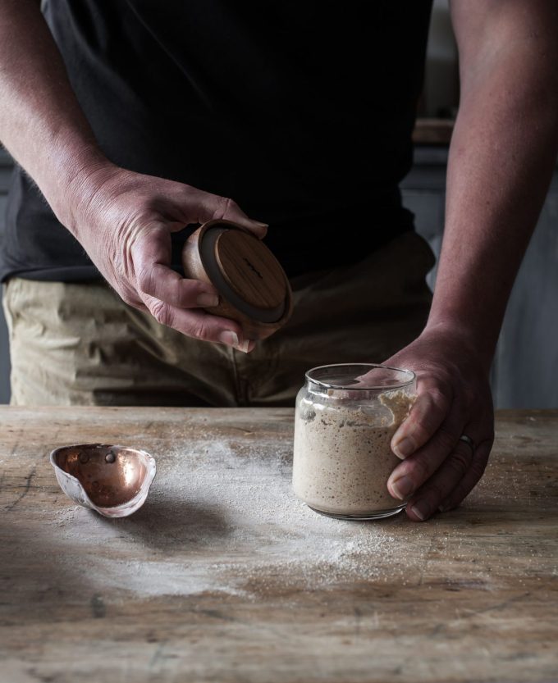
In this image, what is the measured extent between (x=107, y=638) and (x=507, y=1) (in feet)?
3.17

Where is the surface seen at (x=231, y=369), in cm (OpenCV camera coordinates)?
(-7, 4, 119)

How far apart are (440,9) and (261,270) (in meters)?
2.44

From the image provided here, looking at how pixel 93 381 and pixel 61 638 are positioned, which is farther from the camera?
pixel 93 381

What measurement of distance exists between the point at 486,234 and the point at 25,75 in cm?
58

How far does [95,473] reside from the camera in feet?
2.69

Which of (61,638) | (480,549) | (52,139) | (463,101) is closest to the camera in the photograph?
(61,638)

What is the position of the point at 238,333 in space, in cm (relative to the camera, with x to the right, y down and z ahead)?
(-4, -1, 76)

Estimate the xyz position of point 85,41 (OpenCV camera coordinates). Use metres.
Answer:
(-0.27, -0.42, 1.15)

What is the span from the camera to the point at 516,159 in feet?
3.43

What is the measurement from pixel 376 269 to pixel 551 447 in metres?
0.43

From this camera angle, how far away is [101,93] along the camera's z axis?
1.16 m

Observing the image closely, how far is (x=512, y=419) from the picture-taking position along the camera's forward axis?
1057 mm

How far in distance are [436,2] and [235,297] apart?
2.50 metres

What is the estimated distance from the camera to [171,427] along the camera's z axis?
100 cm

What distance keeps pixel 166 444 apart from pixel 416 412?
1.04 ft

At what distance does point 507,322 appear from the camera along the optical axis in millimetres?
2436

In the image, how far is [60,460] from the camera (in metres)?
0.81

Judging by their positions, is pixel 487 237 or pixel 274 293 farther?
pixel 487 237

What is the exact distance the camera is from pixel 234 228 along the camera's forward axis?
0.78m

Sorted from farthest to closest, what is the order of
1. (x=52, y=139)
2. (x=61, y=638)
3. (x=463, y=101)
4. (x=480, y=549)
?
(x=463, y=101) → (x=52, y=139) → (x=480, y=549) → (x=61, y=638)

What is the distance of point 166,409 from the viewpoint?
1.06 meters
